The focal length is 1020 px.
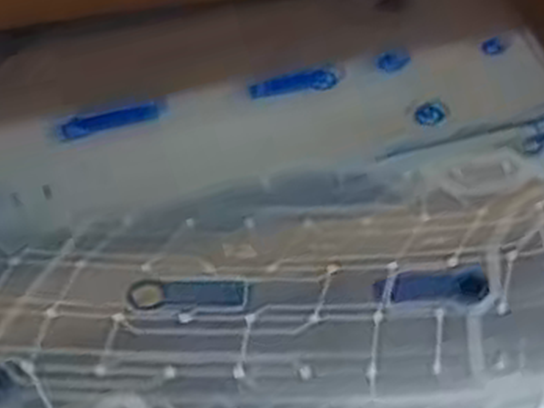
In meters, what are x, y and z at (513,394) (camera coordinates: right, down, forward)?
(0.069, 0.055, 0.286)

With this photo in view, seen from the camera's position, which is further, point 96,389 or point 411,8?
point 411,8

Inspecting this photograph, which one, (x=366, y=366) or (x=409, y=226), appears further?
(x=409, y=226)

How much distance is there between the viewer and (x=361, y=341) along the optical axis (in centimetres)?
30.5

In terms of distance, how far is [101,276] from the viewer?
323 millimetres

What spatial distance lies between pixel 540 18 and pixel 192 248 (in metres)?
0.234

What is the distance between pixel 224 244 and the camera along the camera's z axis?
0.332 meters

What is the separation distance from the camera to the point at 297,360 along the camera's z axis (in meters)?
0.302

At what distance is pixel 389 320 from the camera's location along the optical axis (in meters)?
0.308

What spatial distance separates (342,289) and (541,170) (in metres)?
0.080

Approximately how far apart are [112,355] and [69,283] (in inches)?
1.17

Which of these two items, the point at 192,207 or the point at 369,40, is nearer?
the point at 192,207

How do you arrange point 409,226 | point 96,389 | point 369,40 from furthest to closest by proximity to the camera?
point 369,40 > point 409,226 > point 96,389

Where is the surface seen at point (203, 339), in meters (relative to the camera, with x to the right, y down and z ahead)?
(-0.019, 0.040, 0.308)

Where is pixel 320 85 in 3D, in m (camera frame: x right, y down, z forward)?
(0.021, -0.049, 0.427)

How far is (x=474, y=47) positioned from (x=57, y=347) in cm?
22.7

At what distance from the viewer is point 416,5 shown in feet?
1.528

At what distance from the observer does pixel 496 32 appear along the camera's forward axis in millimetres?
445

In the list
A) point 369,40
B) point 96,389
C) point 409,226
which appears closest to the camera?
point 96,389

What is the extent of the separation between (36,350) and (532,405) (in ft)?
0.461

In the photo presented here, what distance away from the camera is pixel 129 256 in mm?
329

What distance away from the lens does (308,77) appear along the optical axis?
17.00 inches
